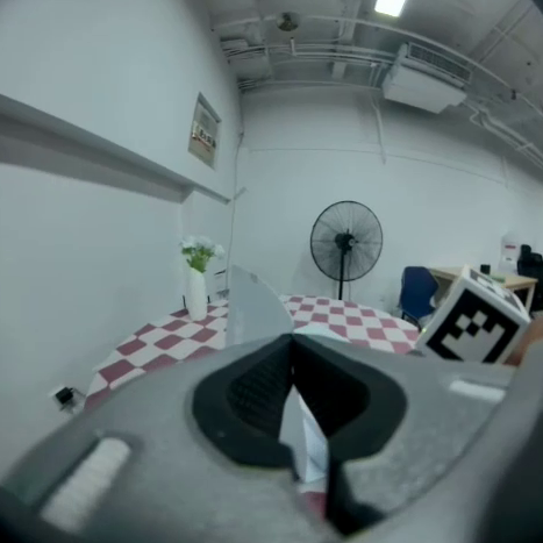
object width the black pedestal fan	2.3 feet
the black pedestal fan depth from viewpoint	5.2 feet
